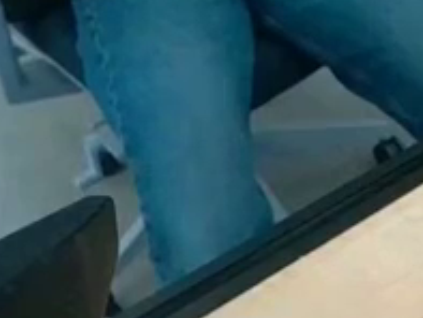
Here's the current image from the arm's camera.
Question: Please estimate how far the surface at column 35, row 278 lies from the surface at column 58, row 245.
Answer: roughly 0.7 cm

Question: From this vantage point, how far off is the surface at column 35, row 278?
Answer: roughly 8.7 cm

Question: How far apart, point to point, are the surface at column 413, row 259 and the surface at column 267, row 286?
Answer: roughly 5.6 cm

